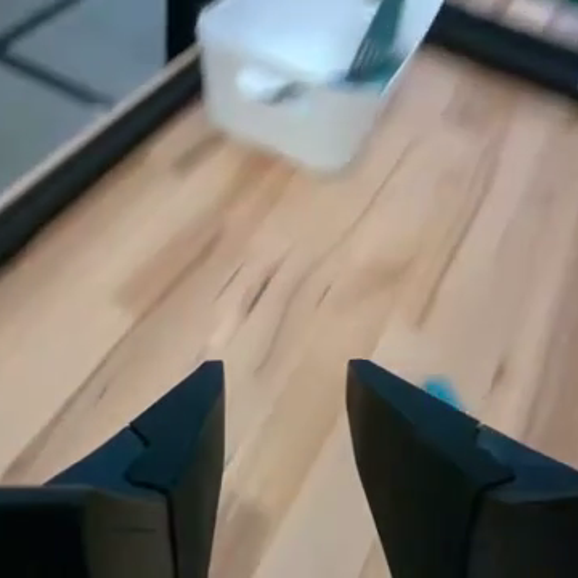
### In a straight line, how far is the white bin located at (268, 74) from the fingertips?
11.8 in.

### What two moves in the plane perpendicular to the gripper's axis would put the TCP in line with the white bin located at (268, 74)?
Right 0.4 in, up 3.0 in.

